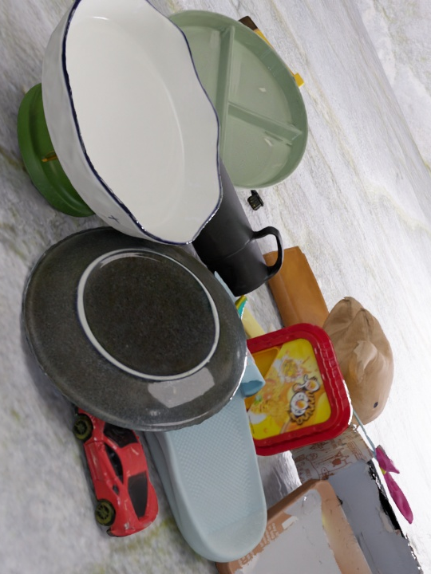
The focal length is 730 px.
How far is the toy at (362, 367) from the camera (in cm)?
84.3
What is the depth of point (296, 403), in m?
0.70
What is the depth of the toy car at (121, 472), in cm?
52.9
